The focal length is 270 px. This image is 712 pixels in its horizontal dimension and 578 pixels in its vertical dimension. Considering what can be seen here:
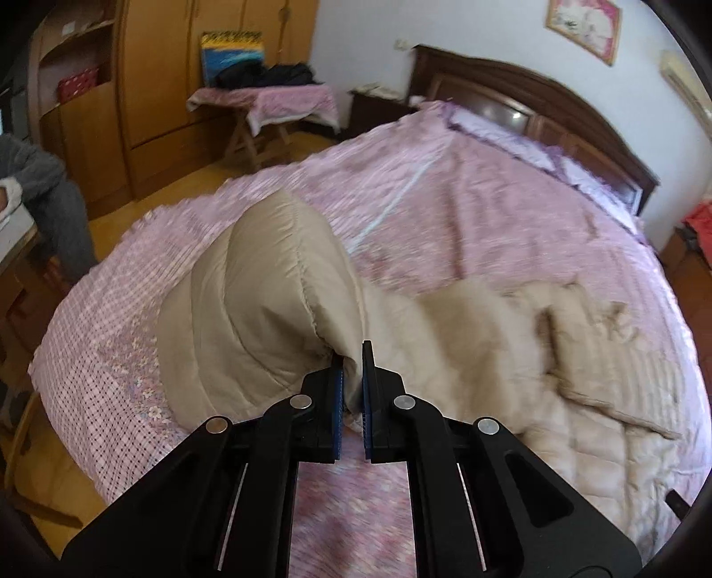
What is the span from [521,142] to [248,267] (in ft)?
5.444

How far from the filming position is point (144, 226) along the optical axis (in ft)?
0.971

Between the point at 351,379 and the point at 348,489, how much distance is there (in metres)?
0.095

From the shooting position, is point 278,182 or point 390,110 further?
point 390,110

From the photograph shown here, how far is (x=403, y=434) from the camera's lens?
0.067 m

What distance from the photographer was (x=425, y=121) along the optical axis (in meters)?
1.052

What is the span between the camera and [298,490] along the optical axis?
124mm

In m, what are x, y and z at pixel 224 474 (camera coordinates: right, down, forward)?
(-0.034, 0.050, 0.053)

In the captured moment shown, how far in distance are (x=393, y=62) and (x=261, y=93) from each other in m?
1.152

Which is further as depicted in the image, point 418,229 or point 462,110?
point 462,110

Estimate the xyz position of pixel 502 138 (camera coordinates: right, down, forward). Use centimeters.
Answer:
(81.8, -79.4, 115.6)

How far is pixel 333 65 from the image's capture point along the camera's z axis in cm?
162.4

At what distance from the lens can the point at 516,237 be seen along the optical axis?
43.9cm

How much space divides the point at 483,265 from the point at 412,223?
0.399 ft

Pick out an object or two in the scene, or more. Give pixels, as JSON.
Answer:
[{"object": "bright painted canvas", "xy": [232, 58]}, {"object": "red box", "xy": [77, 83]}]

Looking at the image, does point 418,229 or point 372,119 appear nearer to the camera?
point 418,229

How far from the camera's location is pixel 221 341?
0.126 metres

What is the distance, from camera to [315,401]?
80 mm
